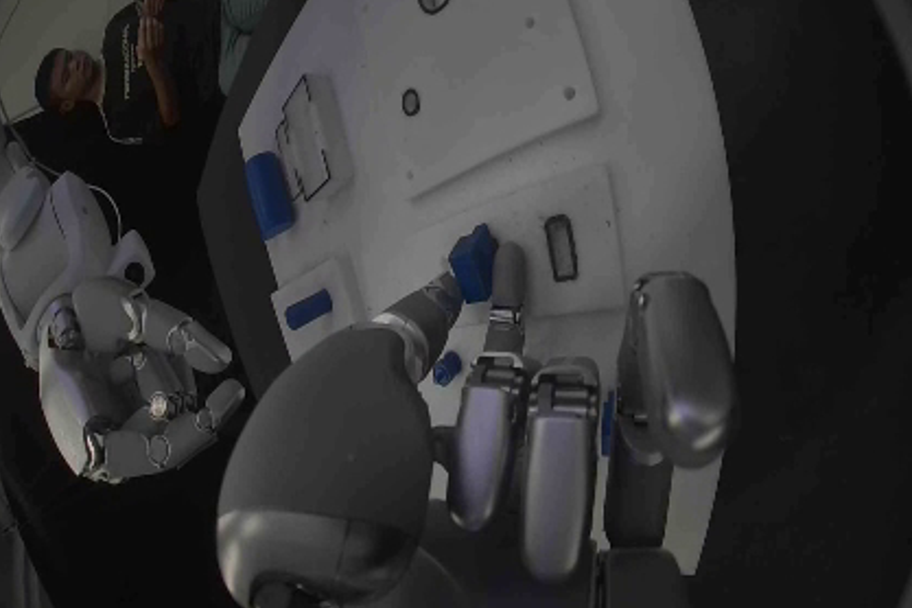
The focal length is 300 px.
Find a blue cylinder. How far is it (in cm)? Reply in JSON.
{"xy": [272, 208], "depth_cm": 22.4}
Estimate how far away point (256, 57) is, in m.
0.224
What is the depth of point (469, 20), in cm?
10.9
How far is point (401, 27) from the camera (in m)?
0.127
